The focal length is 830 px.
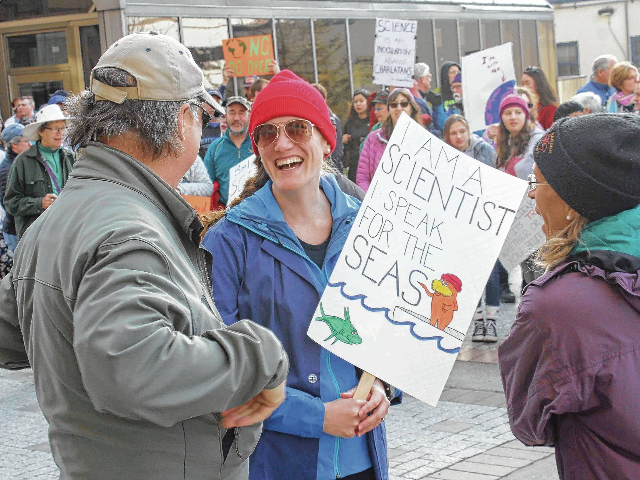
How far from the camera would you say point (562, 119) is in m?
2.25

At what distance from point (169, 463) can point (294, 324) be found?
2.78 ft

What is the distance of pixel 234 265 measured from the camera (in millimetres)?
2549

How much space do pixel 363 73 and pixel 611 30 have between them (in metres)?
20.5

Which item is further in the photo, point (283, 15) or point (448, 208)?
point (283, 15)

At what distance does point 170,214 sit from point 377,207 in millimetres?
944

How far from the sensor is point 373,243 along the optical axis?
2.67 metres

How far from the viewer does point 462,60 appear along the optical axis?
988 centimetres

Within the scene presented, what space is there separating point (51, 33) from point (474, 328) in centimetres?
1100

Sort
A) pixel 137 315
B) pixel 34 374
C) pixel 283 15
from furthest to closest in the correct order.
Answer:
pixel 283 15 → pixel 34 374 → pixel 137 315

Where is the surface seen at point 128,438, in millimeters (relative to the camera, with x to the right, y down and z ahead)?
(-406, 420, 1765)

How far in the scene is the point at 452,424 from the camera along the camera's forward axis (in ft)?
17.1

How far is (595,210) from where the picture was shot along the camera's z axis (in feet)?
6.83

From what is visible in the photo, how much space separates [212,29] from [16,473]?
9.37 m

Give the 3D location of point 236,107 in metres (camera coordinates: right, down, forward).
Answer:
(-0.80, -1.27, 7.94)

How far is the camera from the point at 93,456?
179 cm

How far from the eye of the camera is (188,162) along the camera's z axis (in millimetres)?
2106

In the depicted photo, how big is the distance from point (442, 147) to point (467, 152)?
5172 millimetres

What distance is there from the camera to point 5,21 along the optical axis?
15.9 metres

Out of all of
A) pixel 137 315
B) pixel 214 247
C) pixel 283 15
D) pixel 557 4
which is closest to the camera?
pixel 137 315

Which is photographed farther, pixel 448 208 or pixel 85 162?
pixel 448 208

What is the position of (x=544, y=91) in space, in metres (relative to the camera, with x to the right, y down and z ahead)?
(2.54, -1.67, 9.37)

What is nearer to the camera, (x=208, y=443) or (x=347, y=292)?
(x=208, y=443)
